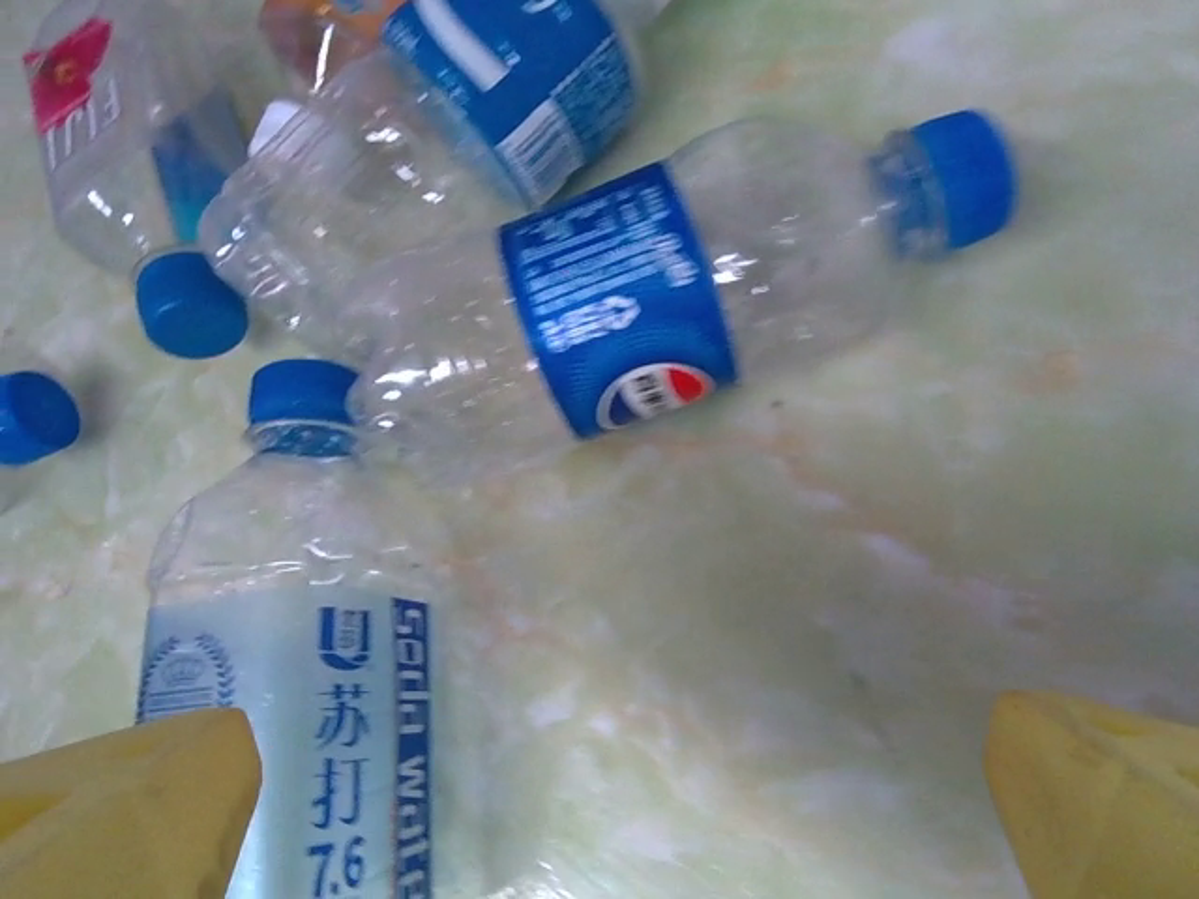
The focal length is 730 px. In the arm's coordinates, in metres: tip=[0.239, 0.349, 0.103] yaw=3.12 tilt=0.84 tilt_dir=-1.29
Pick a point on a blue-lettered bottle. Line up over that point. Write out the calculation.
Blue-lettered bottle: at (293, 590)
Going straight down, the gripper lands at: (737, 728)
Offset right in the image ≈ -0.084 m
Offset up in the image ≈ 0.029 m
Image right, in the arm's axes = (cos(yaw), sin(yaw)) = (cos(3.12), sin(3.12)) = (-1.000, 0.022)
Image up, in the arm's axes = (-sin(yaw), cos(yaw)) = (-0.022, -1.000)
Move = offset right · image right + offset up · image up = -0.084 · (-1.000, 0.022) + 0.029 · (-0.022, -1.000) = (0.083, -0.031) m
Goal = tip + move = (0.239, 0.349) + (0.083, -0.031) = (0.322, 0.318) m
Distance to move = √(0.083² + (-0.031)²) = 0.089 m
Already lined up (within 0.02 m)? 0.089 ≥ 0.02, so no
